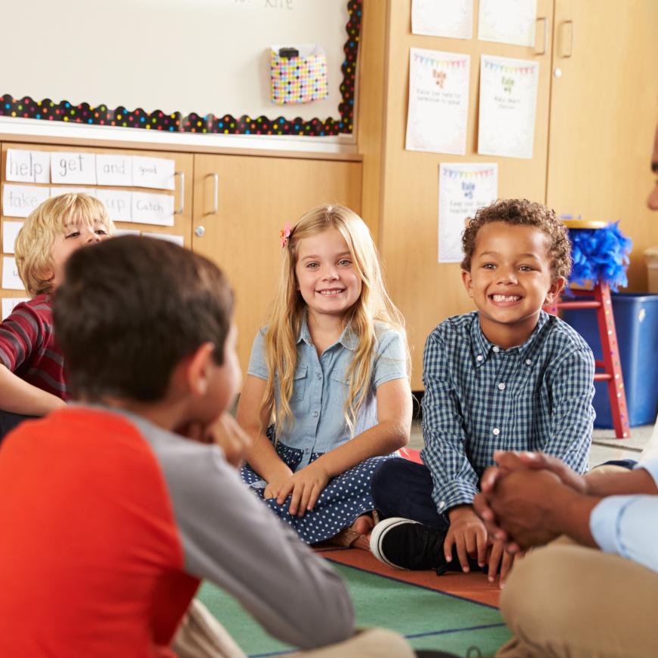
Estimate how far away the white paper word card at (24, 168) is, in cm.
314.6
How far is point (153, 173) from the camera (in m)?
3.32
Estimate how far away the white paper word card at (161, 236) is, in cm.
338.3
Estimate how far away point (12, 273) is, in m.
3.16
